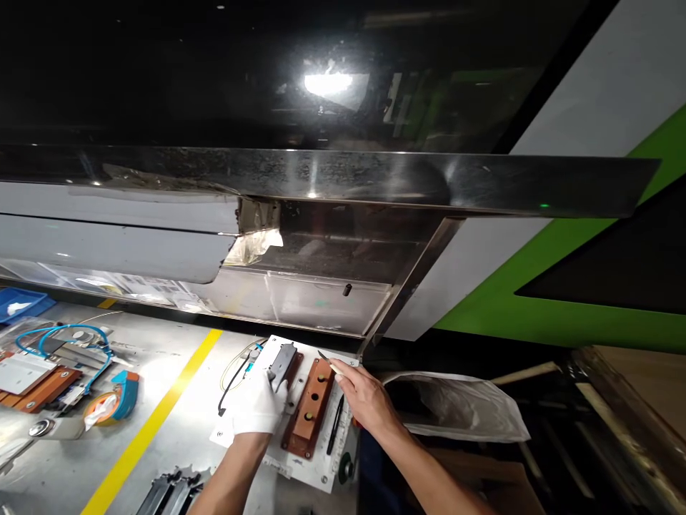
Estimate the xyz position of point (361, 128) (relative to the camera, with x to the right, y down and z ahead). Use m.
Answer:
(0.089, -0.905, 1.245)

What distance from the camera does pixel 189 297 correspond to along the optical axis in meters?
0.595

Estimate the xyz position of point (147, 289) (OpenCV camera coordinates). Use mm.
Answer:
(-588, 127, 581)

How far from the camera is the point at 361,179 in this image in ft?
0.481

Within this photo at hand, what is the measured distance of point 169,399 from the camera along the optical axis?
603 mm

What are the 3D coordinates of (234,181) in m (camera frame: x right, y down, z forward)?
(-0.075, -0.070, 0.146)

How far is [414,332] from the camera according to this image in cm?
70.0

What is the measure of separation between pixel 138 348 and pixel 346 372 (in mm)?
827

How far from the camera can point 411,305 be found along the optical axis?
581mm

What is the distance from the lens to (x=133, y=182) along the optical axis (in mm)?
140

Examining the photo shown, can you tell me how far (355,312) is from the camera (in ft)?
1.893

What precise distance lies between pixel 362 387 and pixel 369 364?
4.611 feet

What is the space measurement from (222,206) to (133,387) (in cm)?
94.0

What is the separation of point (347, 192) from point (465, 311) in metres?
0.774

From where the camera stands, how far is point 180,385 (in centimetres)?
63.8

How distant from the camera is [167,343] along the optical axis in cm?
73.1

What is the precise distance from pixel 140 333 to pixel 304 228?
2.797 feet

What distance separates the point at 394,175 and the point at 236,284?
0.485 m
